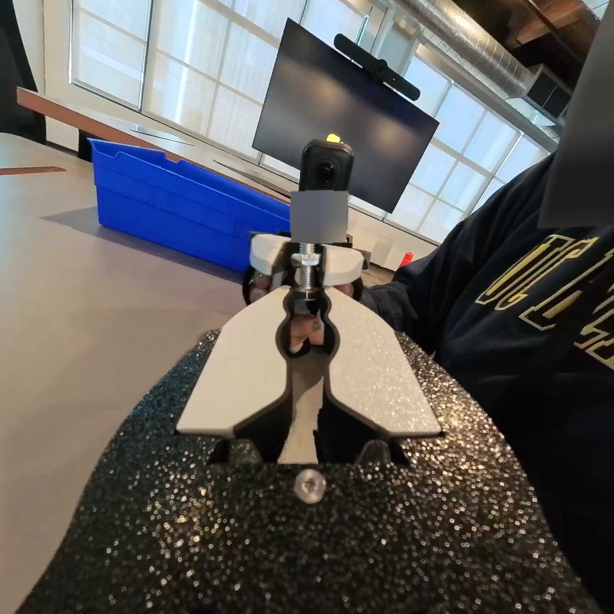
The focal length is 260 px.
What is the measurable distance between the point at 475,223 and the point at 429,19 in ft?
12.724

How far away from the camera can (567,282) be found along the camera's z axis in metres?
0.206

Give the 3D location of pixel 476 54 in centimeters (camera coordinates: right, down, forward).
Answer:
(188.4, -281.2, 286.6)

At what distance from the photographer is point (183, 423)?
0.212 ft

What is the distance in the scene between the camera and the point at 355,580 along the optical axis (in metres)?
0.039

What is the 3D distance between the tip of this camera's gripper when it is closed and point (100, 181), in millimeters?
349

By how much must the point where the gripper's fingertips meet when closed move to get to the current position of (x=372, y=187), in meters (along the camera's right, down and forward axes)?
(0.725, -1.312, 2.697)

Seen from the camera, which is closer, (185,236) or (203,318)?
(203,318)

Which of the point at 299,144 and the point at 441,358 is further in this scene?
the point at 299,144

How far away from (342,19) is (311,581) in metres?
4.617

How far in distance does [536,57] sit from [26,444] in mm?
5111

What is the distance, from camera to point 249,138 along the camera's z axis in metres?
3.523

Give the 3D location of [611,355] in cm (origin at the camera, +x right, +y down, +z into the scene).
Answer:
(19.6, 3.1, 16.6)

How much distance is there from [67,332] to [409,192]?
15.417 ft

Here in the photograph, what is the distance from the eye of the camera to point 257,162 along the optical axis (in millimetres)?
3663

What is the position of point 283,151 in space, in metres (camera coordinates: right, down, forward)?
(-0.226, -1.523, 2.516)

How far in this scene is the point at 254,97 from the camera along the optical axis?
130.89 inches

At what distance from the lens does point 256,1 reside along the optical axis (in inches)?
114.75

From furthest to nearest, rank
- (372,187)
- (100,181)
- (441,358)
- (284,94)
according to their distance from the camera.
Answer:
(372,187) > (284,94) > (100,181) > (441,358)

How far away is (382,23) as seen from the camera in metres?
2.989

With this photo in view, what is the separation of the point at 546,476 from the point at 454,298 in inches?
8.33

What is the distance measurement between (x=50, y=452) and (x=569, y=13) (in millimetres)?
4387

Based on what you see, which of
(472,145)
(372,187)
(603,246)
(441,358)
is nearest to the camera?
(603,246)

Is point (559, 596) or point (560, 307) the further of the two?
point (560, 307)

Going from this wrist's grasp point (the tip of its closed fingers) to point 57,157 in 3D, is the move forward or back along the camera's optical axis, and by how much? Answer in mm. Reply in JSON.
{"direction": "forward", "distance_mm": 410}

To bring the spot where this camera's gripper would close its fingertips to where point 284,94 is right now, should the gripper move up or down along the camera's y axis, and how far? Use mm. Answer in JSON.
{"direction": "up", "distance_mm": 1883}

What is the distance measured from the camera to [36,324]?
0.600 feet
